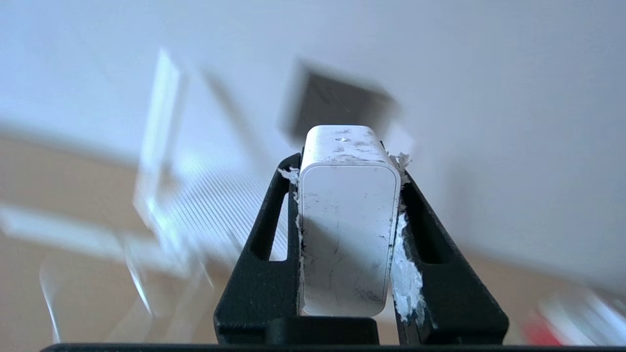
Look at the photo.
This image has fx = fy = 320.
What's the camera's distance to the adapter at [347, 219]?
A: 4.1 in B: 12.6 in C: 7.2 in D: 2.3 in
A
Give me the range from the camera to the surface at [582, 285].
A: 17.8 in B: 34.2 in C: 65.7 in
A
Tell me the distance between the camera and the blurred socket at [338, 108].
A: 63.7 in B: 29.2 in C: 6.1 in D: 13.4 in
D
From the camera, how far is the surface at [554, 202]?
A: 15.3 in B: 7.4 in
A
please estimate depth for the surface at [109, 114]
A: 14.7 in B: 36.5 in C: 23.2 in
A
Camera distance of the surface at [531, 178]?
A: 7.4 in B: 14.6 in C: 1.9 in D: 3.8 in
B
Next: the surface at [324, 52] or the surface at [262, 147], which is closer to the camera?
A: the surface at [262, 147] B: the surface at [324, 52]
B
distance camera the surface at [130, 203]
A: 4.0 in B: 16.2 in C: 8.1 in
B
